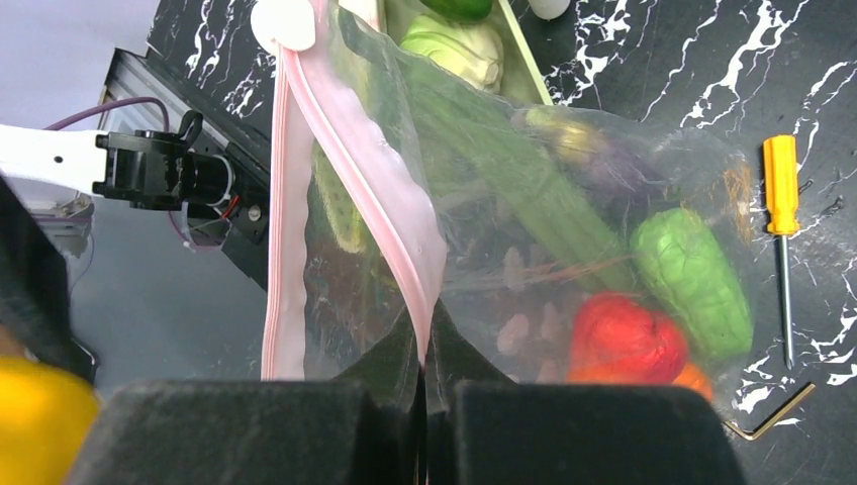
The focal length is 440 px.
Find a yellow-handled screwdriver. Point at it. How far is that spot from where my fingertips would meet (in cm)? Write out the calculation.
Where the fingertips would meet: pixel (406, 299), depth ~ 14.9 cm
Yellow-handled screwdriver: pixel (780, 146), depth ~ 29.8 cm
Forward = object depth - fingertip depth = 29.8 - 14.9 = 14.9 cm
Right of the fingertips ~ 25.0 cm
Down from the fingertips ~ -8.7 cm
Distance = sqrt(forward**2 + right**2 + down**2) = sqrt(14.9**2 + 25.0**2 + (-8.7)**2) = 30.4 cm
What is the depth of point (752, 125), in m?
0.32
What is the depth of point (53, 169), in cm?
40.5
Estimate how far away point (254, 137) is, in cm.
55.1
